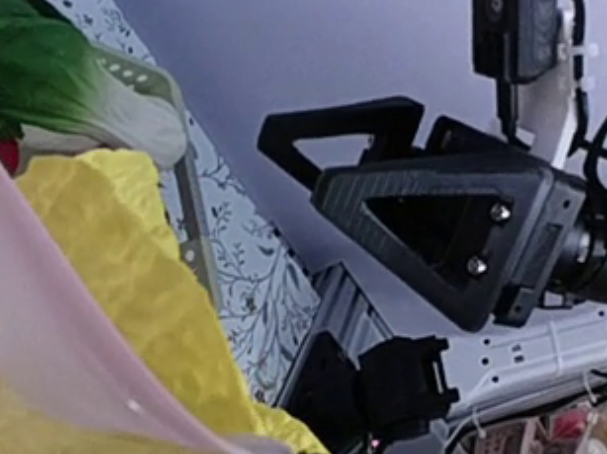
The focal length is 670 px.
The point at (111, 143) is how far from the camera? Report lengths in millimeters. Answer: Close to 456mm.
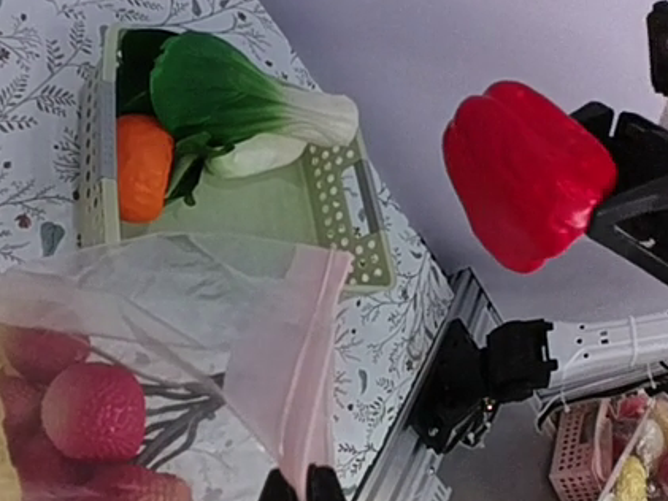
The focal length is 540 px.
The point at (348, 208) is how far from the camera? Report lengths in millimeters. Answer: Close to 609mm.
